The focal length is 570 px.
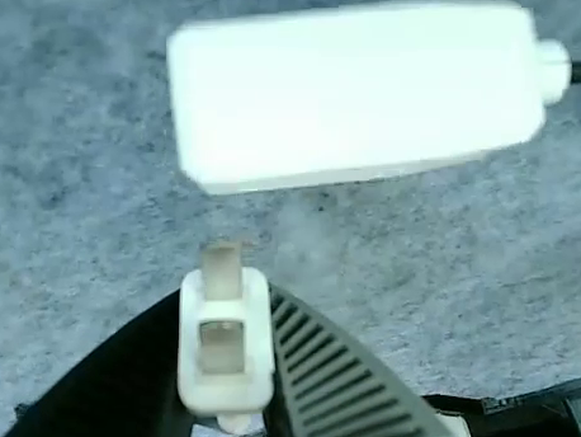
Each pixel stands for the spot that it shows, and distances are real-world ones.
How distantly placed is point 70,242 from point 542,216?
0.11 metres

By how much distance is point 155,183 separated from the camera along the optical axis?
115mm

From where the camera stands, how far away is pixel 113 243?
129mm

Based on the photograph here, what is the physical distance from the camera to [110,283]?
14.2 centimetres

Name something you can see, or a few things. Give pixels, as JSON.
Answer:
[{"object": "white outlet socket", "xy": [352, 94]}, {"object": "small white two-prong plug", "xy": [225, 344]}]

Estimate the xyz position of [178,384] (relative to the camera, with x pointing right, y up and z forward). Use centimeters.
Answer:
(-1.9, -2.8, 9.8)

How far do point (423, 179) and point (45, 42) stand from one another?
0.260ft

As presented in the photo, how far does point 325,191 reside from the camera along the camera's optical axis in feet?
0.41

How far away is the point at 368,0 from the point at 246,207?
0.05 metres

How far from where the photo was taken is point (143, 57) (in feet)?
0.30

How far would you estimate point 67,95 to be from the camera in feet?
0.31

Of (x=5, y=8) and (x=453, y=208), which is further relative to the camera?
(x=453, y=208)

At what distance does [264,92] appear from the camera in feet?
0.24

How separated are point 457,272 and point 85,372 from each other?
0.336 feet

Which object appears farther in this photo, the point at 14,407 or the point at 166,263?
the point at 14,407

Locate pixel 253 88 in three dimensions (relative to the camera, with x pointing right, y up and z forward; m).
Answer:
(-0.005, 0.017, 0.072)

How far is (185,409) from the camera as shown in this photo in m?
0.10

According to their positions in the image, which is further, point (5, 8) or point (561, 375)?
point (561, 375)
